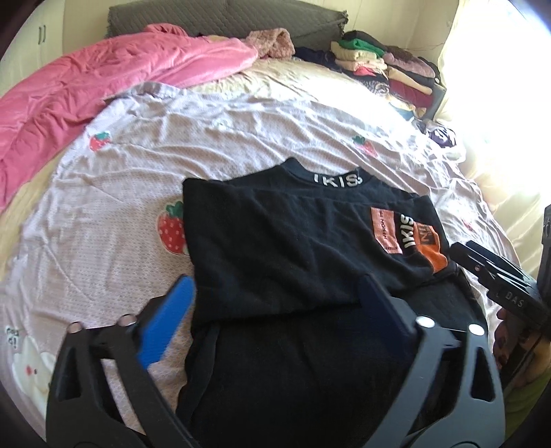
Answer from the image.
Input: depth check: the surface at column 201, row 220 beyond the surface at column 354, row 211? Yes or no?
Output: no
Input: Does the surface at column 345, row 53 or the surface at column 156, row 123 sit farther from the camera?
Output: the surface at column 345, row 53
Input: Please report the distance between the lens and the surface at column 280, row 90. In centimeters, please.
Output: ~64.6cm
